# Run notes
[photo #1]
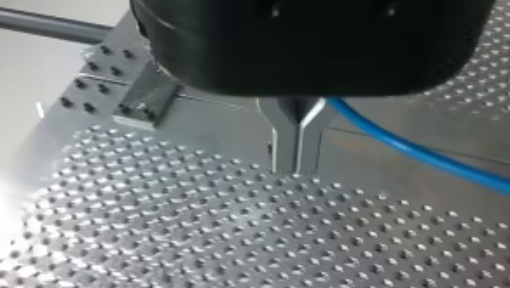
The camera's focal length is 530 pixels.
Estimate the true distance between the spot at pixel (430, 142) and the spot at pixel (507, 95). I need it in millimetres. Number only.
104

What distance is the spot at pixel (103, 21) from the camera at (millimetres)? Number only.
1825

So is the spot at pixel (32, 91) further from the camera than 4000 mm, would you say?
No.

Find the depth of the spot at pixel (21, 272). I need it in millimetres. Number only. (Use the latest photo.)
456

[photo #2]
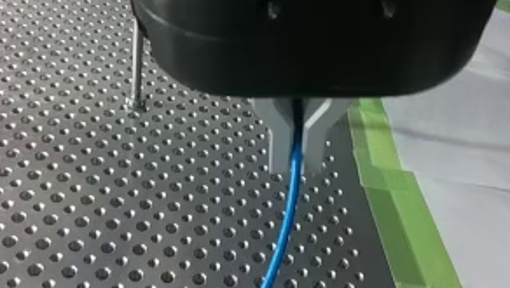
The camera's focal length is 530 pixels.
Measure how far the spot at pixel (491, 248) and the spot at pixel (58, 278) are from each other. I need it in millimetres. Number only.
315

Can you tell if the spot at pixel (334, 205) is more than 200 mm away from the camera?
Yes.

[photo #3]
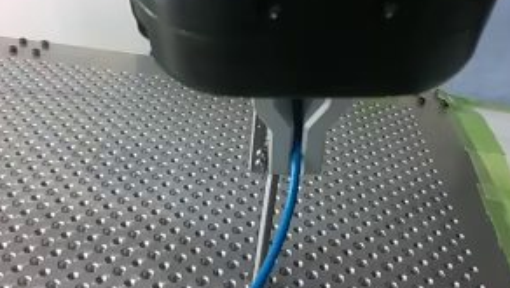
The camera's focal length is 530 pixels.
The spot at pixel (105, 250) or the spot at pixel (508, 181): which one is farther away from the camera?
spot at pixel (508, 181)

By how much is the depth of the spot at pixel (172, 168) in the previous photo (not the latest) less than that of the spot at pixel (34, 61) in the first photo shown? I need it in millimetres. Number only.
1403

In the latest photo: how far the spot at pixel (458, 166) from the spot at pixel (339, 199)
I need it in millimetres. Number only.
158

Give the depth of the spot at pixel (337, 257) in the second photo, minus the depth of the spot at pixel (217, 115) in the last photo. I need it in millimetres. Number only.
-222

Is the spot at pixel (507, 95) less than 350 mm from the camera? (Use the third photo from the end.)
No.

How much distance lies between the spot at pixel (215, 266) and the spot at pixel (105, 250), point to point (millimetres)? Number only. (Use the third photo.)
84

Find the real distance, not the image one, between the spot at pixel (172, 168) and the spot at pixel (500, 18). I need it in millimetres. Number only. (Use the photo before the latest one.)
615

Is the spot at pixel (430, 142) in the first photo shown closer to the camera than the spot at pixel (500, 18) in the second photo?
Yes.

